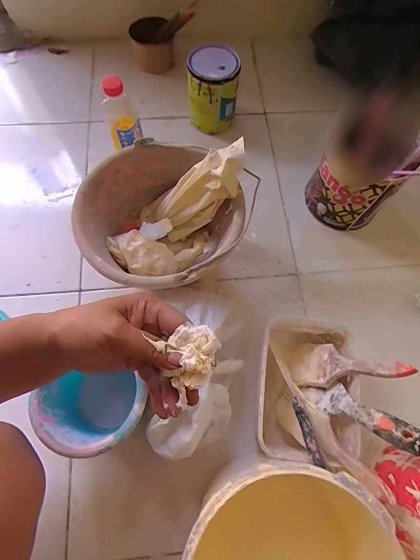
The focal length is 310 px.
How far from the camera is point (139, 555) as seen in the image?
438 mm

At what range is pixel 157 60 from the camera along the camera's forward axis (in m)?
0.747

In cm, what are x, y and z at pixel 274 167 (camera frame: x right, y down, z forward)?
(14.2, -24.6, 68.3)

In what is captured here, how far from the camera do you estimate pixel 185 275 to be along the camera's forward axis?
0.414 meters

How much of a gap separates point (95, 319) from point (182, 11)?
790 millimetres

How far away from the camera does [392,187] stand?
1.630ft

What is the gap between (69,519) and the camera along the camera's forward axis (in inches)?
17.71

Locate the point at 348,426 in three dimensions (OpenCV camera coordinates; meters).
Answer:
(0.201, 0.214, 0.454)

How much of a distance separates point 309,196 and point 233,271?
0.220m

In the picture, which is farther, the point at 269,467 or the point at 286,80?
the point at 286,80

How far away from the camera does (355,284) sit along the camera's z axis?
0.593 meters

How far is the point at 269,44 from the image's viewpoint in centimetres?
79.8

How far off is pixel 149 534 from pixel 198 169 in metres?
0.533

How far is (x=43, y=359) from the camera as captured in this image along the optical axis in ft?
0.885

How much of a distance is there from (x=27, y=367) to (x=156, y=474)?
0.310 metres

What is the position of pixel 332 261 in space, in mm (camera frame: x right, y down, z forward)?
(241, -36, 612)

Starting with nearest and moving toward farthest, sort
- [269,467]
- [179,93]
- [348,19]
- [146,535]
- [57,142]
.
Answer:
[269,467] < [146,535] < [348,19] < [57,142] < [179,93]

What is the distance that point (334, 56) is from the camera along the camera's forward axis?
2.336ft

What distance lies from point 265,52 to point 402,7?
0.320 meters

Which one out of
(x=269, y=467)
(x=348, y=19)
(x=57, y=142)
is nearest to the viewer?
(x=269, y=467)

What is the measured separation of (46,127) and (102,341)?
67.7 cm

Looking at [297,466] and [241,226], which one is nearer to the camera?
[297,466]

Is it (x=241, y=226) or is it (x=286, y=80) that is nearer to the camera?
(x=241, y=226)
